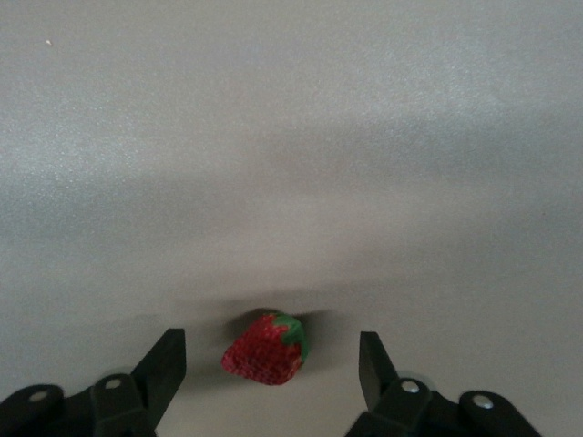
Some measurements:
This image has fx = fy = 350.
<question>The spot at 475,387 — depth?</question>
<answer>0.192 m</answer>
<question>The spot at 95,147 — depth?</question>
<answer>0.152 m</answer>
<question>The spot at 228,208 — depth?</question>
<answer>0.162 m</answer>
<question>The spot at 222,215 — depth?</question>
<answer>0.163 m</answer>
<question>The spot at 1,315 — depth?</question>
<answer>0.162 m</answer>
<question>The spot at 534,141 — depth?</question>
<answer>0.170 m</answer>
